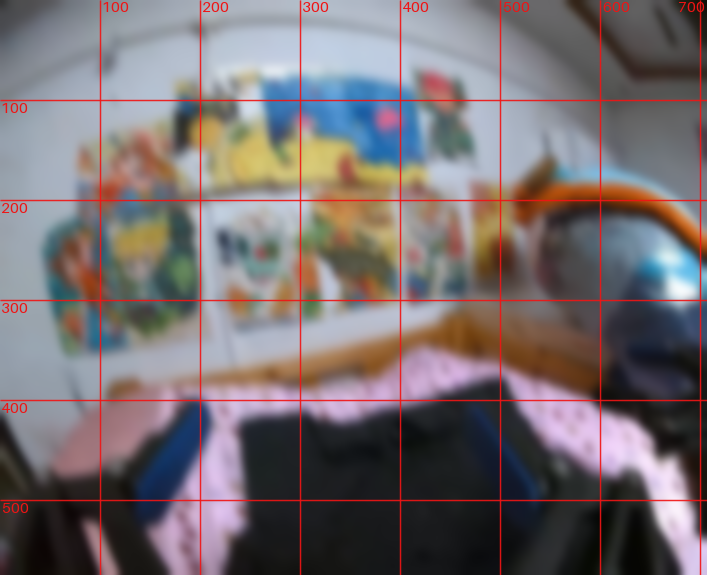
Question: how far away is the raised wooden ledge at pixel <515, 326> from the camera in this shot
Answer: 78.5 cm

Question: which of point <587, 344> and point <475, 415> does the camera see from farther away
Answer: point <587, 344>

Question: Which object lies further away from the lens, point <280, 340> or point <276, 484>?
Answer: point <280, 340>

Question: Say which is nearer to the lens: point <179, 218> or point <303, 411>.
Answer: point <303, 411>

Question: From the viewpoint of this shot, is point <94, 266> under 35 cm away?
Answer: no

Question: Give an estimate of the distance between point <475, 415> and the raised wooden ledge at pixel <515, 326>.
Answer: 80.7 cm

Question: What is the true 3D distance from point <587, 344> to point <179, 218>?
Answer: 104.7 cm

